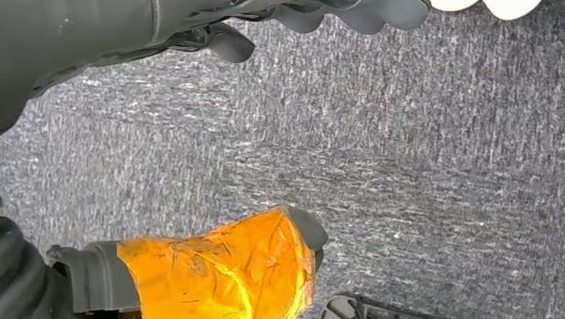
| distance from camera to the point at (140, 191) | 99.7 cm |
| the point at (307, 44) vs the point at (20, 134) nearer | The point at (307, 44) |
| distance from camera to the point at (436, 40) | 70.1 cm |
| the point at (514, 80) depth (from camera) | 64.4 cm |
| sensor-to-point at (520, 132) distance | 63.7 cm |
